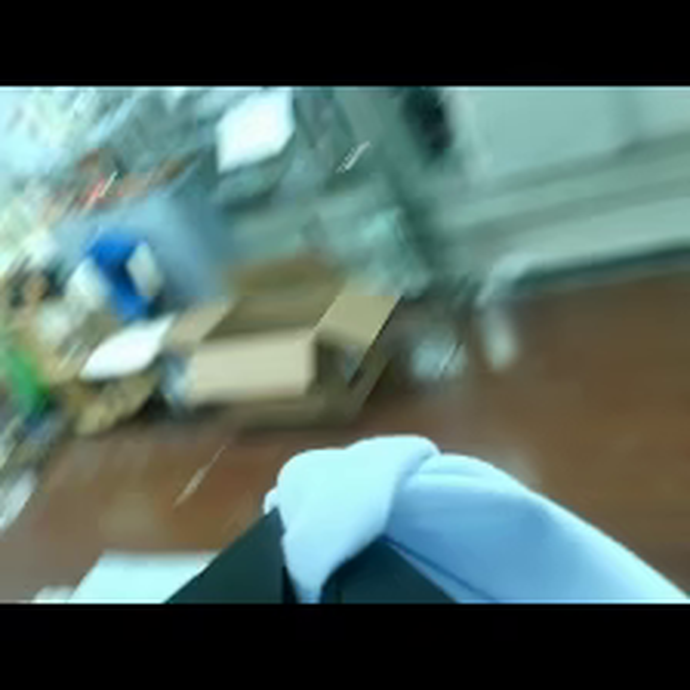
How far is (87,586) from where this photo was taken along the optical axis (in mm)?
1037

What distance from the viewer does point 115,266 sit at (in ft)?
6.754

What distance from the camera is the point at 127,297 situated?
2.115m

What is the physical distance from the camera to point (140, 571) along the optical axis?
40.21 inches

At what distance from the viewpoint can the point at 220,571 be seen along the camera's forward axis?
0.467 ft

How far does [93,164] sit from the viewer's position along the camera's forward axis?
2.283 meters
